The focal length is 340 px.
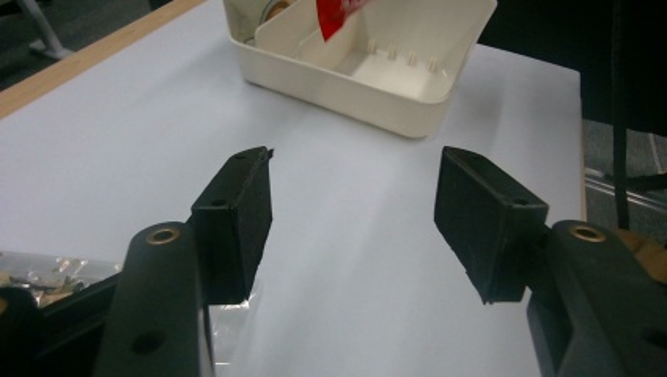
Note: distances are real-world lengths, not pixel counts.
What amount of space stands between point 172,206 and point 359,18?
28.9cm

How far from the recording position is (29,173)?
27.5 centimetres

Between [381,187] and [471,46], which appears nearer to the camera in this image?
[381,187]

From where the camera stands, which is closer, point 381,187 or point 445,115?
point 381,187

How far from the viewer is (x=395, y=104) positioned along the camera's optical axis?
295 millimetres

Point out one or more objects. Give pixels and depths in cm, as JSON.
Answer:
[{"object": "snack bag", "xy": [49, 275], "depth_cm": 21.1}, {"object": "bin", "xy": [339, 98], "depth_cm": 32.1}]

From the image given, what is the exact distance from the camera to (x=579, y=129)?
0.35 metres

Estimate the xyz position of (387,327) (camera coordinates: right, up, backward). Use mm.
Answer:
(34, -87, -214)

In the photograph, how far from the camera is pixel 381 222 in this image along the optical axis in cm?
26.6

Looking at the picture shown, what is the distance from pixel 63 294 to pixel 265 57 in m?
0.24

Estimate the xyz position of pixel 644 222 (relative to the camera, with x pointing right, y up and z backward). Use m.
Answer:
(1.012, -0.109, -1.104)

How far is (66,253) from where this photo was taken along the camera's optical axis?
0.23 metres

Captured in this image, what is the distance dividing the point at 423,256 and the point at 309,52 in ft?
0.71

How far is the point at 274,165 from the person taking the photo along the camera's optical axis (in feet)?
0.97

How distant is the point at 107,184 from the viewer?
0.27 metres

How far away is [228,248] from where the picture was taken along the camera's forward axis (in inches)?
3.04

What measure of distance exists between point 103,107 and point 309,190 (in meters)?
0.23
